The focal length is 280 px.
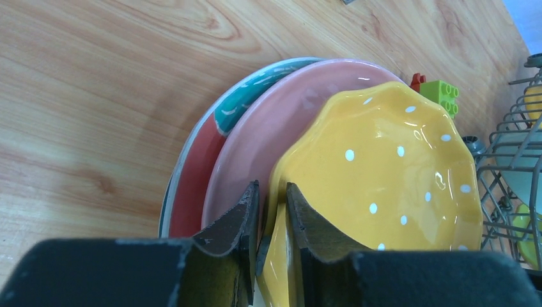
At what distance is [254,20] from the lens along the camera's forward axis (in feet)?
0.629

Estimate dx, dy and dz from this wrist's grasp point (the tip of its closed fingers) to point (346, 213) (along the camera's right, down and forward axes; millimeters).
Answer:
(46, 19, 23)

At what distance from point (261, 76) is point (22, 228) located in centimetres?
13.3

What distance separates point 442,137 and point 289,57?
132 millimetres

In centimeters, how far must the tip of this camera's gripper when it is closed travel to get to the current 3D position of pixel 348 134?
6.0

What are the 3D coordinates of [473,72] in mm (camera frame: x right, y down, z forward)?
(297, -125, 410)

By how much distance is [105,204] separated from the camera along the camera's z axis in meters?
0.142

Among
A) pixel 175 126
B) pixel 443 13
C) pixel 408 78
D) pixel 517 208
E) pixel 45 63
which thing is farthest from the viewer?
pixel 517 208

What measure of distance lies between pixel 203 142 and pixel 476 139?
0.363m

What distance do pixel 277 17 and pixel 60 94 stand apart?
0.147 meters

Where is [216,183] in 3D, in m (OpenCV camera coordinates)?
(-0.028, 0.013, 0.131)

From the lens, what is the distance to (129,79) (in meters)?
0.148

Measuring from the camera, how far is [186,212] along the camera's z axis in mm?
130

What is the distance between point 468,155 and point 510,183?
0.186m

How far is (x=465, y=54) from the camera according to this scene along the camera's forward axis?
39.1 centimetres

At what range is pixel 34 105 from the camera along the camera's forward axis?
0.412 ft

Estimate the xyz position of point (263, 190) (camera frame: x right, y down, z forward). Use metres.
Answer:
(-0.007, 0.018, 0.144)

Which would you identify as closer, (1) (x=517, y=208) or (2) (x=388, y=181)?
(2) (x=388, y=181)

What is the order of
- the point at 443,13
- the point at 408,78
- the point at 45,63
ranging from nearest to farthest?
1. the point at 45,63
2. the point at 408,78
3. the point at 443,13

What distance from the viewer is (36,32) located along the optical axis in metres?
0.126

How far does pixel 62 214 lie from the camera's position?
13.1 cm

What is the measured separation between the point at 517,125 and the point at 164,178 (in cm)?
49.0

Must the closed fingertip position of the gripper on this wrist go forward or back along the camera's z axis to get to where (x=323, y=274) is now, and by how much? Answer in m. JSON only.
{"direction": "back", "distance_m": 0.104}

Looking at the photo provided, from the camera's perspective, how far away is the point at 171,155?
161 millimetres

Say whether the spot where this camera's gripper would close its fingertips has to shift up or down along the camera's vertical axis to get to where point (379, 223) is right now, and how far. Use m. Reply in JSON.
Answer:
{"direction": "down", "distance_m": 0.028}

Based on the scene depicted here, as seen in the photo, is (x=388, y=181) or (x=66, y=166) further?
(x=388, y=181)

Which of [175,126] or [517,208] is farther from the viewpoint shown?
[517,208]
